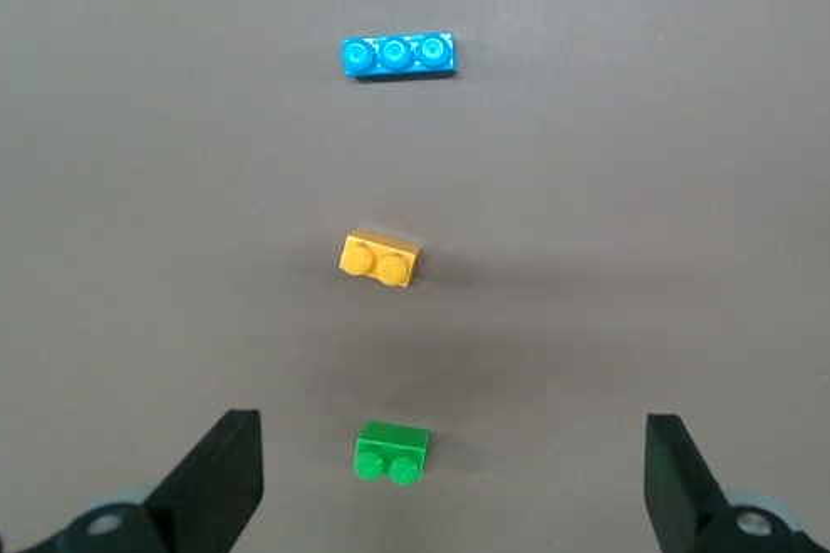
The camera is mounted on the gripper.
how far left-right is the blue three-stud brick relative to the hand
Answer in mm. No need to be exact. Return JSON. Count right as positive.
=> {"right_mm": -72}
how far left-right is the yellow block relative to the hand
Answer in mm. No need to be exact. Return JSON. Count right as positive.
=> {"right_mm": -92}
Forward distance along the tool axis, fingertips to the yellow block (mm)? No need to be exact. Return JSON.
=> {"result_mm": 399}
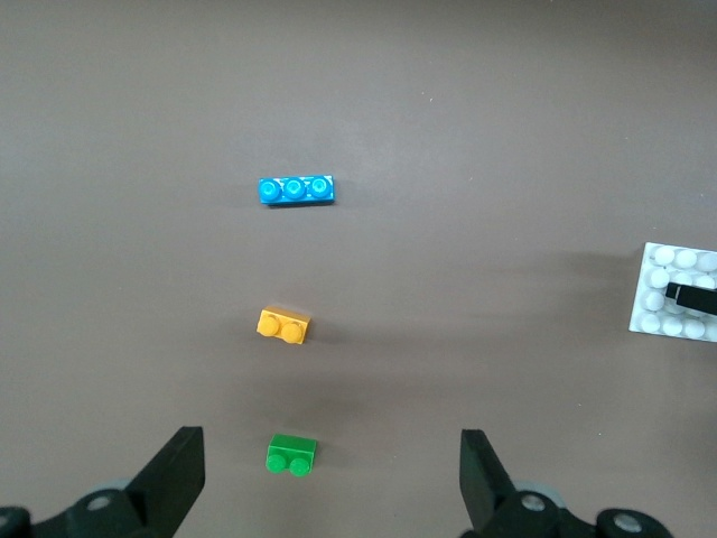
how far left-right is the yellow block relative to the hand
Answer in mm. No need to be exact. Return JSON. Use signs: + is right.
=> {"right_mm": -93}
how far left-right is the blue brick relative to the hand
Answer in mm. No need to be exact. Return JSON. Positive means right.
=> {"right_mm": -71}
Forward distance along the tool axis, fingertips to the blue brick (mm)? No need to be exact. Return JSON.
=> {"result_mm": 392}
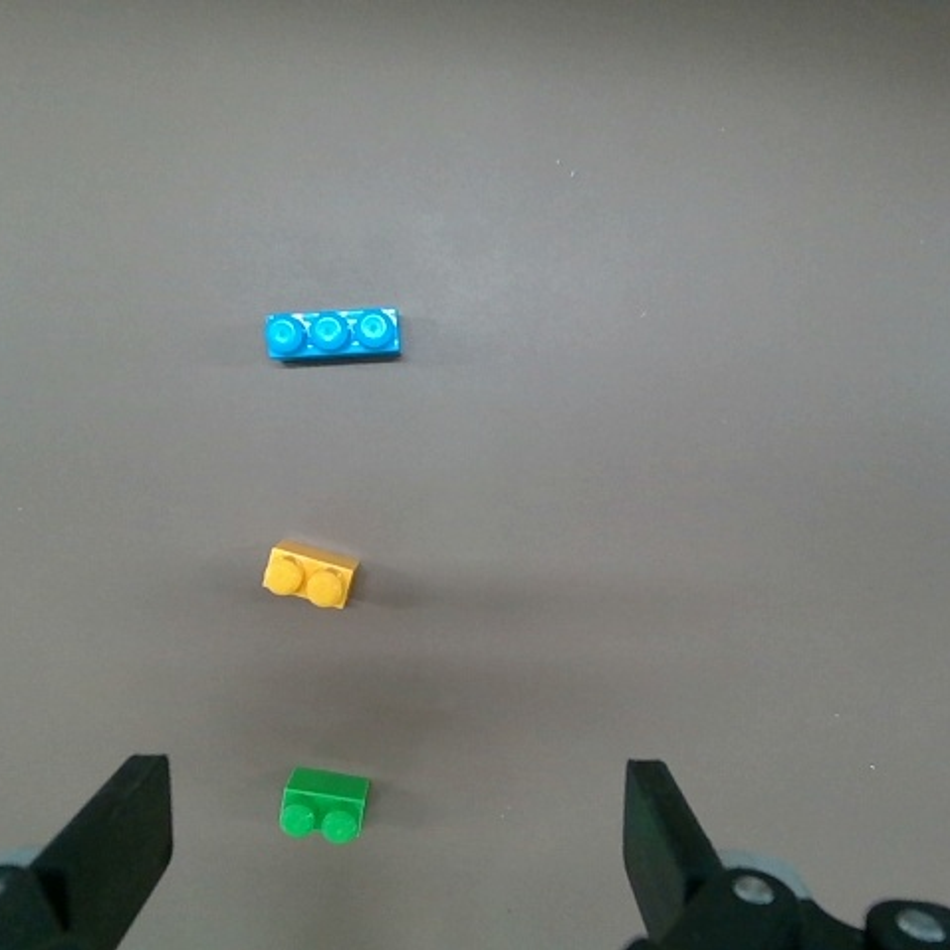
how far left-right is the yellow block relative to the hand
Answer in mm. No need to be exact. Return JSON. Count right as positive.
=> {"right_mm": -91}
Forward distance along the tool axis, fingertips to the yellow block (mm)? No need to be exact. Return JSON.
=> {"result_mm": 395}
